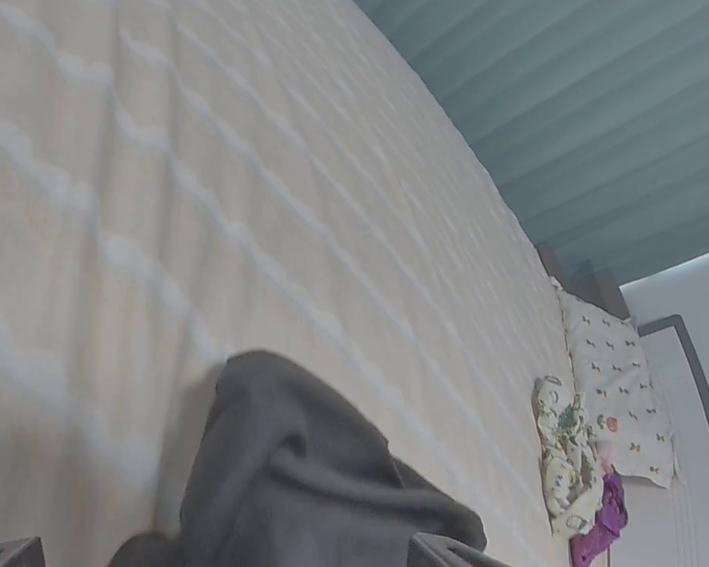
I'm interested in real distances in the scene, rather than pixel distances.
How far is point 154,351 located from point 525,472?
22.21 inches

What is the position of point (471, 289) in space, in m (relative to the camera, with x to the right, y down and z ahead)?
(0.170, 0.006, 0.599)

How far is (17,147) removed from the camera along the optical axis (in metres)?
0.140

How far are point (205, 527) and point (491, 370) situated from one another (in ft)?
1.618

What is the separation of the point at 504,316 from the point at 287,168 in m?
0.531

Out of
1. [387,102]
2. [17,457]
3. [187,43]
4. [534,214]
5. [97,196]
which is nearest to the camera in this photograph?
[17,457]

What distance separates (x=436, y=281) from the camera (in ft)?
1.604

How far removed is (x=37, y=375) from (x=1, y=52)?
0.612 ft

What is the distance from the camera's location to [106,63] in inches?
8.13

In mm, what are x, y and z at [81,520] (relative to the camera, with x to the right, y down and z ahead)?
(-93, 85, 102)

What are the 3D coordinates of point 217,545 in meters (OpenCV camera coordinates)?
(-0.041, 0.086, 0.108)

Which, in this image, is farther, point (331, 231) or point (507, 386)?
point (507, 386)

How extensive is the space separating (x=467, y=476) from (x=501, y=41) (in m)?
1.474

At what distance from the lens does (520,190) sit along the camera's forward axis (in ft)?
5.562

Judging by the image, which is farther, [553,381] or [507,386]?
[553,381]

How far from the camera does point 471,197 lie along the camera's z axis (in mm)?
897

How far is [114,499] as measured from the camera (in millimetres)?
116

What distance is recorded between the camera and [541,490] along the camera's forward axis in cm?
58.9

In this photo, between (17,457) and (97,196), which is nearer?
(17,457)

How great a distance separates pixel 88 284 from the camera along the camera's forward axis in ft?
0.474

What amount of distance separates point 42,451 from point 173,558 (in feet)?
0.205

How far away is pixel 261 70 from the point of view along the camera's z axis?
1.211 feet

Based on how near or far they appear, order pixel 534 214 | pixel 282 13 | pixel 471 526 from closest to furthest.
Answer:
pixel 471 526
pixel 282 13
pixel 534 214
